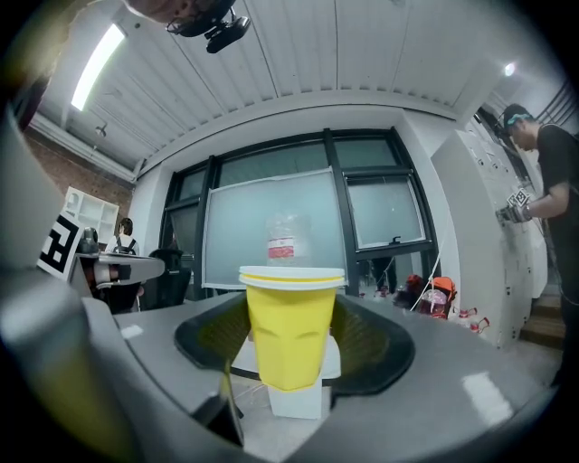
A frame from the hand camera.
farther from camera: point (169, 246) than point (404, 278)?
yes
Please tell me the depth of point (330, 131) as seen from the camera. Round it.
~5 feet
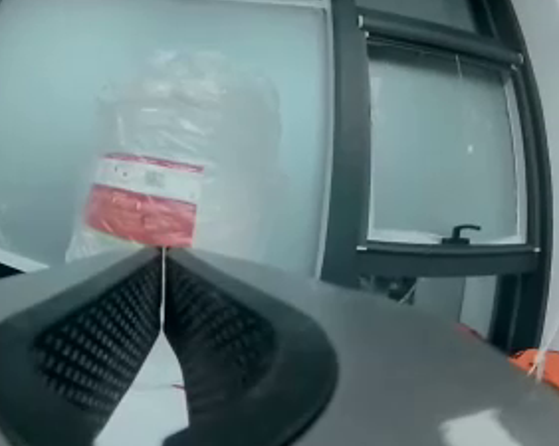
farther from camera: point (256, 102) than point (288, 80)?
no
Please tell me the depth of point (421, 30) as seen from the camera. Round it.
~3 feet
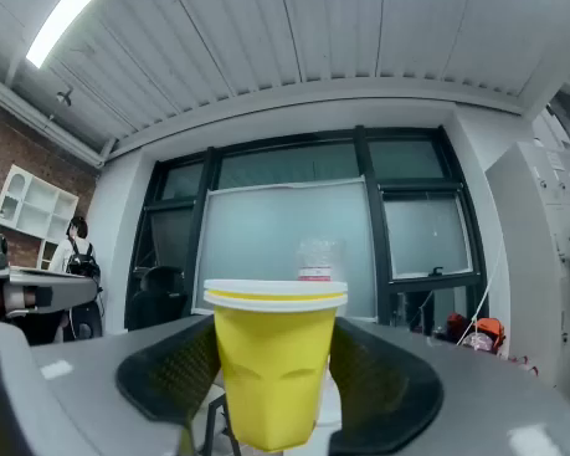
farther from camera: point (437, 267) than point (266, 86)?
no
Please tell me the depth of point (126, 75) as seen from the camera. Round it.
~4 feet
